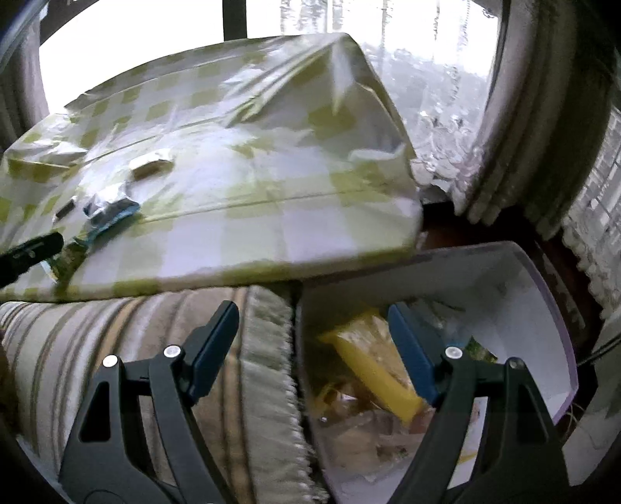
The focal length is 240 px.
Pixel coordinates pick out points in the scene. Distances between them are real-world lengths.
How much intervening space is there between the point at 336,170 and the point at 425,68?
76.6 cm

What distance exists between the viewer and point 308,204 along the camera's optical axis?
0.23 m

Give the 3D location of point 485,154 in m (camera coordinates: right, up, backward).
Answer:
(0.696, 0.356, -0.741)

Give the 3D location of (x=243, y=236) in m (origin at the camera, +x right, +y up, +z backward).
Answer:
(-0.061, 0.005, -0.202)

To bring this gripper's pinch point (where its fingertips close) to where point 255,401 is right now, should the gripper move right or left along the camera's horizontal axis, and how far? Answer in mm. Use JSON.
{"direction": "left", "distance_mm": 32}

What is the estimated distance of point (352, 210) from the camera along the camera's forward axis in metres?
0.23

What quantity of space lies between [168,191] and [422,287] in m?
0.34

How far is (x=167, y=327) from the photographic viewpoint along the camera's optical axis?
120 mm

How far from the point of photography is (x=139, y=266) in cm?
17.6

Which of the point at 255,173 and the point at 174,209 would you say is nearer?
the point at 174,209

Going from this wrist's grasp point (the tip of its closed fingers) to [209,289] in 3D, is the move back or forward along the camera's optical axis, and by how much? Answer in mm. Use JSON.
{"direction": "forward", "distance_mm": 37}

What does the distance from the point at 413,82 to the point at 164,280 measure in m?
0.95

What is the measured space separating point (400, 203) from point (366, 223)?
0.05 meters

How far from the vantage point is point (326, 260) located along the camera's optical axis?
19.2cm

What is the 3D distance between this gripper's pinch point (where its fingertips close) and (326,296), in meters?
0.10

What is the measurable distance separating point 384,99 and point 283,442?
0.37 metres

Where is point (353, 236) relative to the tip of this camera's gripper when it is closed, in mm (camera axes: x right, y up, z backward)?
(33, 41, -76)

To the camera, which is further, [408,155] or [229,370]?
[408,155]

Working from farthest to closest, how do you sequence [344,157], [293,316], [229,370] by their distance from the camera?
[344,157] → [293,316] → [229,370]

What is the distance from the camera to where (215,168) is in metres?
0.27

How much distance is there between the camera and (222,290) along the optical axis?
0.547 feet

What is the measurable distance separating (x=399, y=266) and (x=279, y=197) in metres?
0.14

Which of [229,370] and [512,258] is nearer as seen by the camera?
[229,370]

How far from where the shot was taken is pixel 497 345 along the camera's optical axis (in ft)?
0.85

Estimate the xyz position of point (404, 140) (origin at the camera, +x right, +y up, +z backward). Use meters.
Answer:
(0.105, 0.118, -0.248)

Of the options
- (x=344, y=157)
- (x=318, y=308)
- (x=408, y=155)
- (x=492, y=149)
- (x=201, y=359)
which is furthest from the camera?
(x=492, y=149)

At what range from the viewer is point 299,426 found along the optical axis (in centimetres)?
11.2
